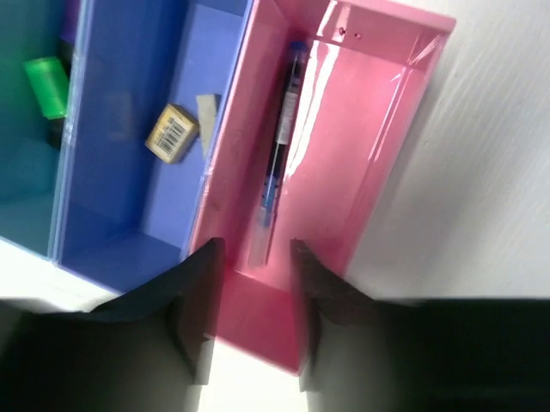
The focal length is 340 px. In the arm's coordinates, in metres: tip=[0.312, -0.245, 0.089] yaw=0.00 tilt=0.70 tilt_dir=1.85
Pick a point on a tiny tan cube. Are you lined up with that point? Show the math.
Tiny tan cube: pixel (174, 132)
Where the gripper would land if lowered straight down: (287, 210)
Offset right in the picture ~ -0.070 m
Offset up in the picture ~ 0.049 m
Picture right, in the arm's axes = (cos(yaw), sin(yaw)) = (cos(0.00), sin(0.00)) = (1.000, 0.000)
Picture up, in the arm's axes = (-sin(yaw), cos(yaw)) = (0.000, 1.000)
Move = offset right * picture right + offset up * picture up = -0.070 * (1.000, 0.000) + 0.049 * (0.000, 1.000) = (-0.070, 0.049) m
Target = tip + move = (0.312, -0.245) + (-0.070, 0.049) = (0.242, -0.196) m
Distance to move = sqrt((-0.070)**2 + 0.049**2) = 0.085 m
Lined up (within 0.02 m)? 0.085 >= 0.02, so no
